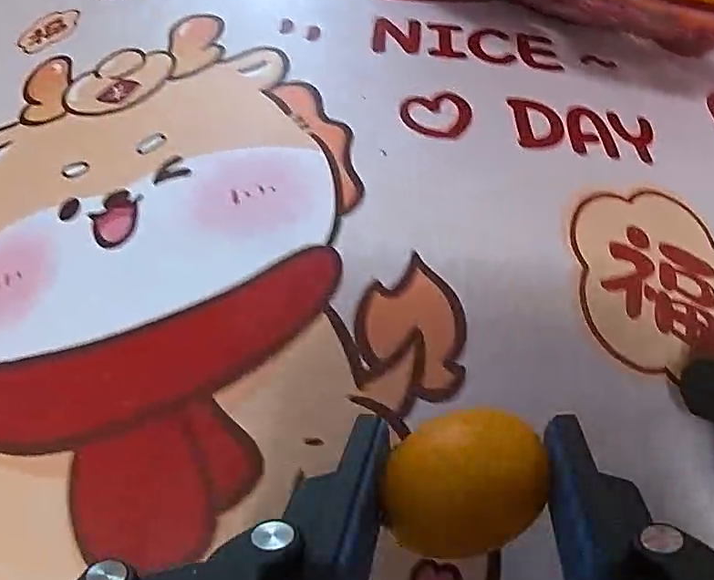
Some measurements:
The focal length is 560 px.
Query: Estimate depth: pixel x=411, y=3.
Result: 0.261 m
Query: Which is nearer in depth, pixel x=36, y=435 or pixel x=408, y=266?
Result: pixel x=36, y=435
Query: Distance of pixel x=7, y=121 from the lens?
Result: 0.207 m
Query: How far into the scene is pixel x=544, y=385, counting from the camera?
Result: 0.156 m
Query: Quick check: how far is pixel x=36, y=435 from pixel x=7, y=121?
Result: 0.146 m
